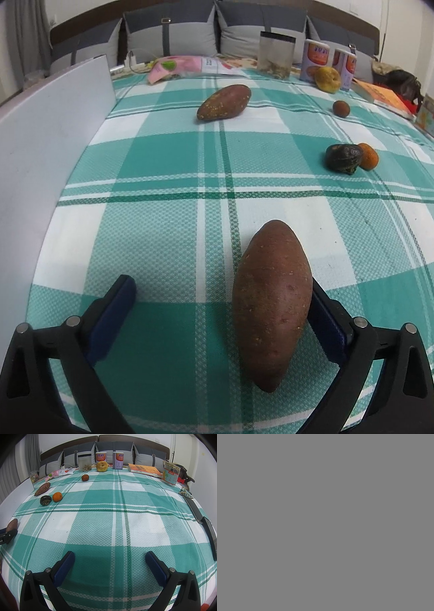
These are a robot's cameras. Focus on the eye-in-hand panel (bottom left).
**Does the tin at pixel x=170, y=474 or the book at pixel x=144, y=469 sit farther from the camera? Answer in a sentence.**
Of the tin at pixel x=170, y=474 and the book at pixel x=144, y=469, the camera is farther from the book.

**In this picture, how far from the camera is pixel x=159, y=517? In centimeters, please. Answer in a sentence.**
The depth of pixel x=159, y=517 is 15.7 cm.

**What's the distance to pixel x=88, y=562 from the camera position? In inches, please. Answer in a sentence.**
The distance from the camera to pixel x=88, y=562 is 4.1 in.

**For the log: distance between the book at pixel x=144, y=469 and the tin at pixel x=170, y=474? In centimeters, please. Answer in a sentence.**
Measured in 3D, the distance from the book at pixel x=144, y=469 to the tin at pixel x=170, y=474 is 17.6 cm.

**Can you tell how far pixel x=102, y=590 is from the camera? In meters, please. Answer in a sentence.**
From the viewpoint of this photo, pixel x=102, y=590 is 0.080 m away.

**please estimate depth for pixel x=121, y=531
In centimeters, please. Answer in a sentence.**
Seen from the camera, pixel x=121, y=531 lies at a depth of 13.6 cm.

